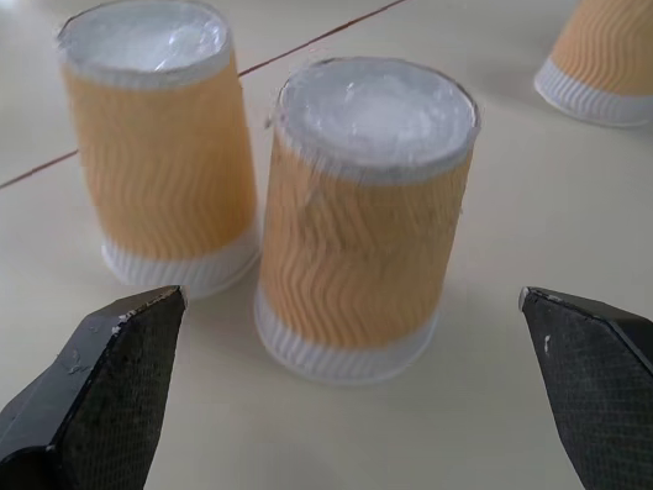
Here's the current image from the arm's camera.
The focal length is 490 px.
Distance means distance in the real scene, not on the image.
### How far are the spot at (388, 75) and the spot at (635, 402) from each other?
approximately 0.105 meters

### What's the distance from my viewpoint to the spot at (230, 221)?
approximately 0.173 meters

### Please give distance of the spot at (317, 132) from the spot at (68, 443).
approximately 0.088 meters

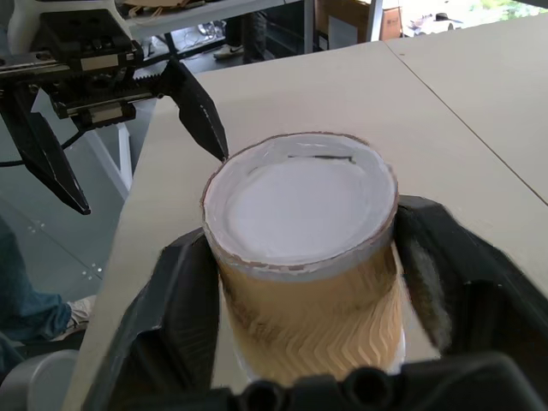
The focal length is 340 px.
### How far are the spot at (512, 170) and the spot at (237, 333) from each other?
approximately 0.357 meters

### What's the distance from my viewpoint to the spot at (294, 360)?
approximately 0.085 meters

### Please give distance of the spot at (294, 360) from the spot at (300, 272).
approximately 0.028 meters

